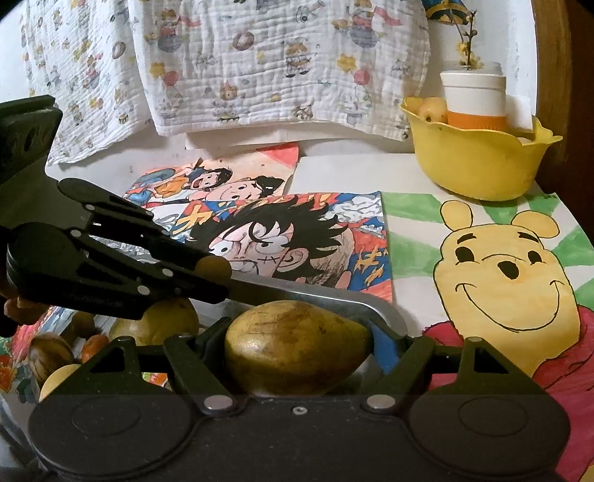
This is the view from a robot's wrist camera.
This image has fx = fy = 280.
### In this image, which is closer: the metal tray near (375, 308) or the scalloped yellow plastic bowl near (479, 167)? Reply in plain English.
From the camera's viewpoint, the closer of the metal tray near (375, 308) and the scalloped yellow plastic bowl near (479, 167) is the metal tray.

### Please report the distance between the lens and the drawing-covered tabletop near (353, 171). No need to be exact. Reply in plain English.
Along the camera's viewing axis, the drawing-covered tabletop near (353, 171) is 39cm out.

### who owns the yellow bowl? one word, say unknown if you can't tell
Unknown

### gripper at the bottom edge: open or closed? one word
Open

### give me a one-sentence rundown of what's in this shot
Two black grippers are working near fruit and a metal tray on a table covered in cartoon drawings, with a yellow bowl and a printed quilted cloth behind.

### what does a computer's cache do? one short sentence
It keeps frequently used data close by so it can be read faster.

